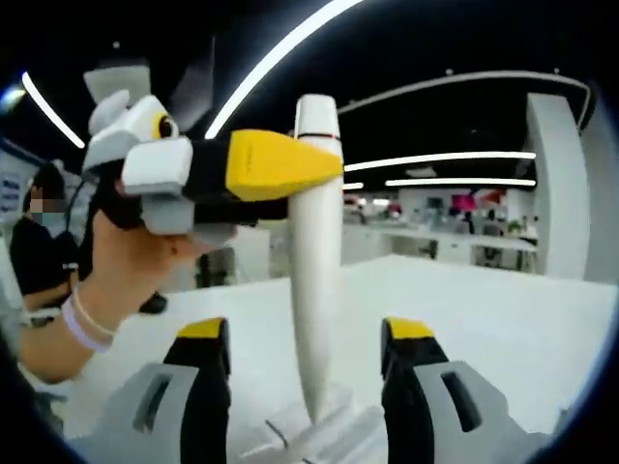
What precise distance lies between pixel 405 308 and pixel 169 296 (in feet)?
1.768

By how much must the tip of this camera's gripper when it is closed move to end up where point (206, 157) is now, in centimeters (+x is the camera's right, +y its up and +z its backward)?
(-4.8, 8.3, 6.1)

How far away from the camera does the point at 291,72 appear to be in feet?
7.305

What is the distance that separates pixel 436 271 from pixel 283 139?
816 millimetres

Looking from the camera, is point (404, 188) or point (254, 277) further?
point (404, 188)

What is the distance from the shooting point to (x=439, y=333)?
270mm

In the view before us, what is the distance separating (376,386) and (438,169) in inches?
213.44

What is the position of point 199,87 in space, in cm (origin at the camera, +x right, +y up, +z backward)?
(-37.8, 51.0, -52.1)

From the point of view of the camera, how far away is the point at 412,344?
2.84 inches

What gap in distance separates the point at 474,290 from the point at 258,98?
3696 millimetres

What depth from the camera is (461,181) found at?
3815 millimetres

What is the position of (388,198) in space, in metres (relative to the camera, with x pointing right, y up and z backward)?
(2.156, 0.868, -5.089)

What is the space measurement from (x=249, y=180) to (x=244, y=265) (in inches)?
76.88

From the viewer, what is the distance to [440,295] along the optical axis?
0.437 metres

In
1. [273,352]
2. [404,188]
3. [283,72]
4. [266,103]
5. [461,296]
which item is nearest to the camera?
[273,352]

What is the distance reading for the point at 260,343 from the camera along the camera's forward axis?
0.901 ft

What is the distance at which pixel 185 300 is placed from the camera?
387 mm

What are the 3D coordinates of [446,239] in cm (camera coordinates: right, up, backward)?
(148.7, -8.3, -182.6)

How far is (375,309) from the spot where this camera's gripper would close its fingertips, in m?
0.323

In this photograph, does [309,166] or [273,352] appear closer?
[309,166]

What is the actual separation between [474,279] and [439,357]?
27.91 inches

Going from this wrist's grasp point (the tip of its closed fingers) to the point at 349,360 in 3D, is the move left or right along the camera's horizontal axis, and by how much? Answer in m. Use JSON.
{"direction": "right", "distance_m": 0.048}

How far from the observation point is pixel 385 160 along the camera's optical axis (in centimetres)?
434.0

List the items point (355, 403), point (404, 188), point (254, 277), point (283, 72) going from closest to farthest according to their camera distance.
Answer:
point (355, 403)
point (254, 277)
point (283, 72)
point (404, 188)

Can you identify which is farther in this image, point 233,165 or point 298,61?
point 298,61

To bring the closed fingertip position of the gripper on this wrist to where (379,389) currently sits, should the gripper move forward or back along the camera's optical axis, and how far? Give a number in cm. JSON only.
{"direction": "forward", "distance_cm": 4.7}

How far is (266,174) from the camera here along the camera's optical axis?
68mm
